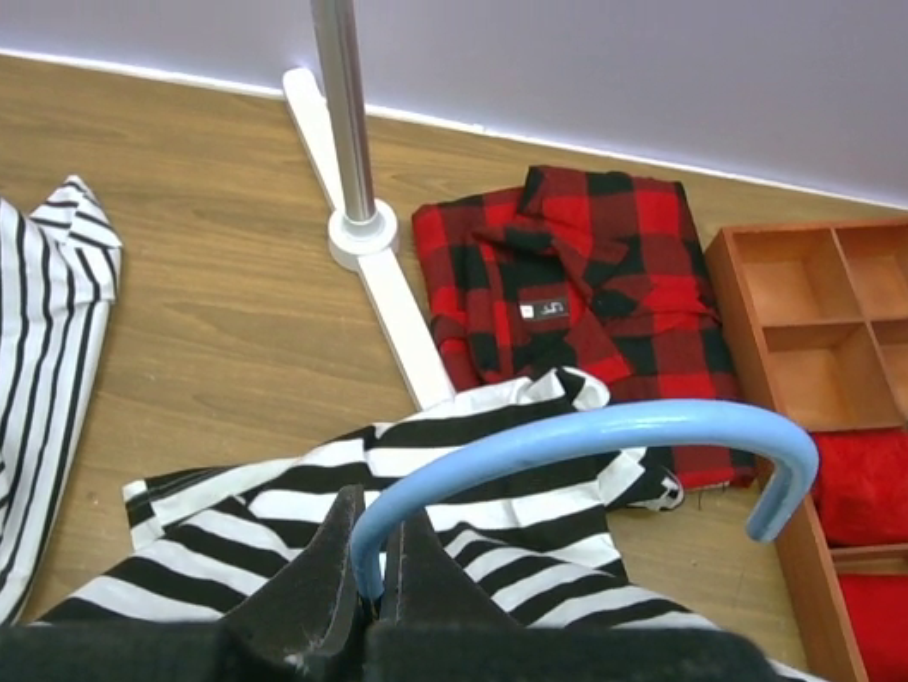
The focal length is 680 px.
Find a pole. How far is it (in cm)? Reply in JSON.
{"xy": [335, 26], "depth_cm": 36.6}
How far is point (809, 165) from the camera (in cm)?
58.8
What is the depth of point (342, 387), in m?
0.524
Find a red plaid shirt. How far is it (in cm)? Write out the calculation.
Location: (572, 267)
Edges: (427, 286), (710, 282)
Apparent span = sqrt((710 - 427)**2 + (286 - 282)**2) = 283 px
True span ~ 22.4 cm
Distance from the camera = focal length * true span / apparent span = 680 * 22.4 / 283 = 53.8 cm
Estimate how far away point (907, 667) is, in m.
0.412
